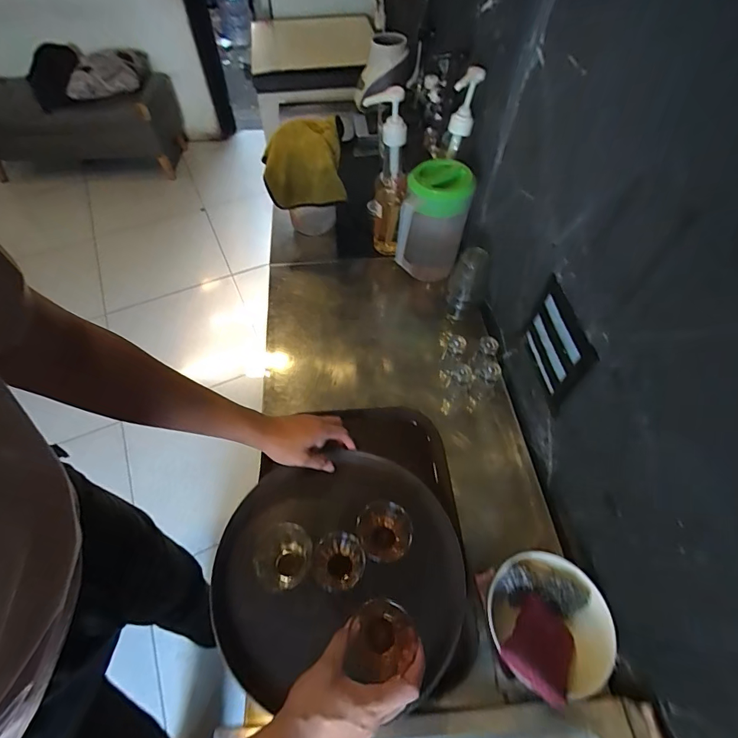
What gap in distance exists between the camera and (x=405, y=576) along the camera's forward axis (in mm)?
610

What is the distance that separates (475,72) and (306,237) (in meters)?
0.492

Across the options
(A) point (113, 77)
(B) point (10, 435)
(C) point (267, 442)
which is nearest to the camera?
(B) point (10, 435)

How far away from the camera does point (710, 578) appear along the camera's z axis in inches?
14.75

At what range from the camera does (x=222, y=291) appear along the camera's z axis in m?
1.946

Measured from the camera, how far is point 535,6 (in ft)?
1.782

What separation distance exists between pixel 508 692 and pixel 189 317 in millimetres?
1927

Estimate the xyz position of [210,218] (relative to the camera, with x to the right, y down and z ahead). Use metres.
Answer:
(-0.880, -0.832, 2.193)

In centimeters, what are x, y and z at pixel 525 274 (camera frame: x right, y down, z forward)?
(26.1, -15.9, 69.0)

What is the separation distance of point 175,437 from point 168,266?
1077 mm

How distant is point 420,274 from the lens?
935 millimetres

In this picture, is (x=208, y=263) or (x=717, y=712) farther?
(x=208, y=263)

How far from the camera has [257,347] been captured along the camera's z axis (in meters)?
1.914

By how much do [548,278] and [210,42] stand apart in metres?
2.593

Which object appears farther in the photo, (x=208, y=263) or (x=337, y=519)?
(x=208, y=263)

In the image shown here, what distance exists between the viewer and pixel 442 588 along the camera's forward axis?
23.21 inches

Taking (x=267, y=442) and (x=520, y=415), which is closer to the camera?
(x=267, y=442)

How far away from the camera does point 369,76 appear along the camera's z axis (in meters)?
1.437

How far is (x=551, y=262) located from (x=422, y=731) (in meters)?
0.626

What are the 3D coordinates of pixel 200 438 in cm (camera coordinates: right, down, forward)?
(-60.1, 24.5, 143.3)

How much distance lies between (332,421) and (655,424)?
41.5cm

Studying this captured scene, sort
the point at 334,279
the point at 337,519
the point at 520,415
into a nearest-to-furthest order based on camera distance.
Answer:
the point at 337,519 < the point at 520,415 < the point at 334,279

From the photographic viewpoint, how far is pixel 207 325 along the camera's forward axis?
198.1 cm
